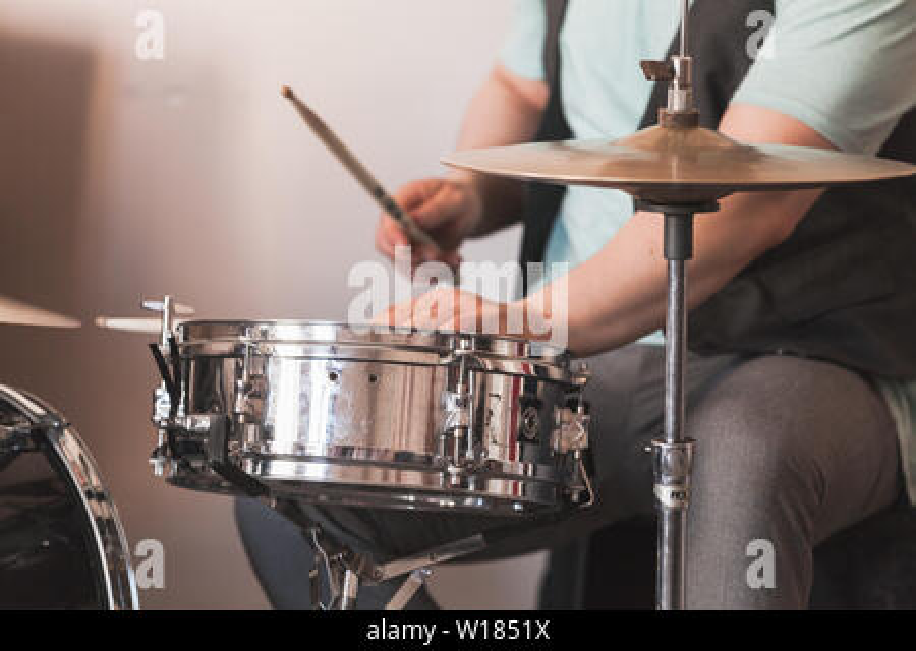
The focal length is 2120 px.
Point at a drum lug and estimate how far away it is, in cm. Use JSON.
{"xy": [251, 389], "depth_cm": 179.9}
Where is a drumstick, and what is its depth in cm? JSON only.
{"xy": [359, 171], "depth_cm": 222.1}
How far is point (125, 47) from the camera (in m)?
2.692
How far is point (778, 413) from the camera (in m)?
1.995
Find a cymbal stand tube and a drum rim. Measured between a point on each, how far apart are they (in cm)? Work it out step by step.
Cymbal stand tube: at (674, 411), depth ≈ 179.0 cm
Drum rim: at (367, 340), depth ≈ 177.5 cm
Offset in the image plane ≈ 26.6 cm
Depth offset = 179.0 - 177.5 = 1.5 cm
Straight-line distance = √(offset in the image plane² + depth offset²) = √(26.6² + 1.5²) = 26.6 cm
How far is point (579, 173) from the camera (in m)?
1.696
